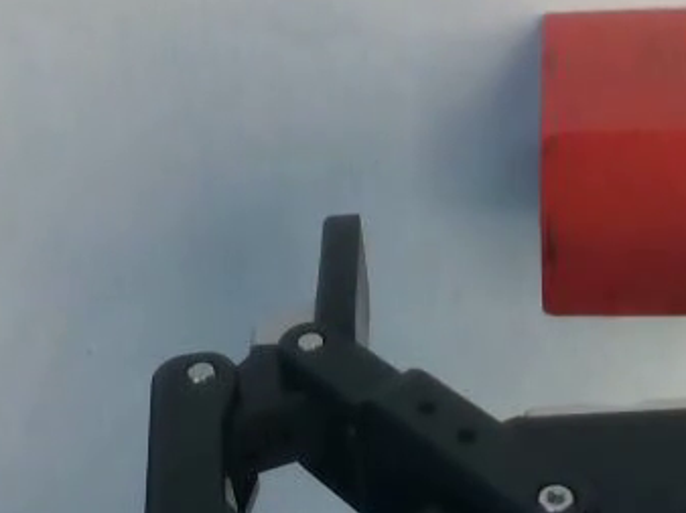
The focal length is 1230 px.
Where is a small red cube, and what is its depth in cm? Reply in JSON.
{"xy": [662, 159], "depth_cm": 24.7}
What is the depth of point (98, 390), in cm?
37.8
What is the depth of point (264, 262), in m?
0.338
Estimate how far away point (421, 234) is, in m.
0.326
